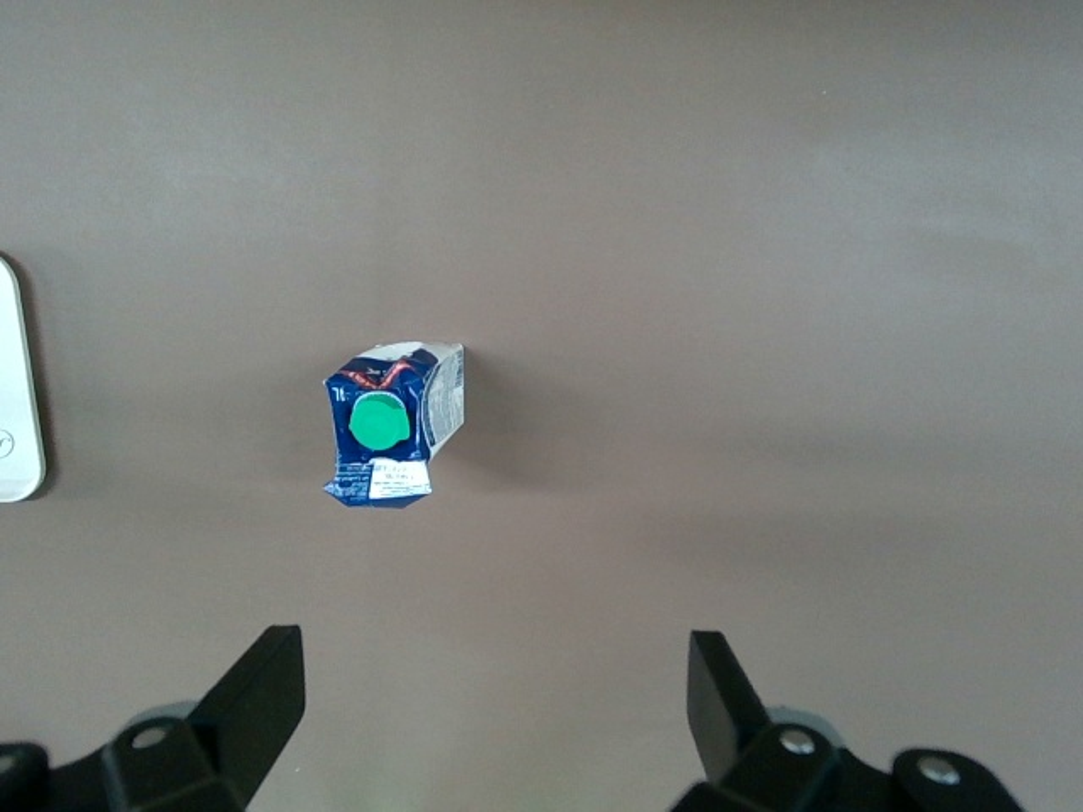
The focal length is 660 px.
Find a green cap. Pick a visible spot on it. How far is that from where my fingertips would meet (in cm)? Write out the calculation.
Where the fingertips would meet: pixel (502, 646), depth ≈ 16.4 cm
Green cap: pixel (378, 422), depth ≈ 37.4 cm
Forward = object depth - fingertip depth = 37.4 - 16.4 = 21.0 cm
Right of the fingertips ≈ -8.5 cm
Down from the fingertips ≈ -5.2 cm
Total distance = √(forward² + right² + down²) = √(21.0² + (-8.5)² + (-5.2)²) = 23.2 cm
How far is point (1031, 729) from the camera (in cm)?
64.3
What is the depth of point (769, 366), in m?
0.566
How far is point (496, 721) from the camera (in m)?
0.634
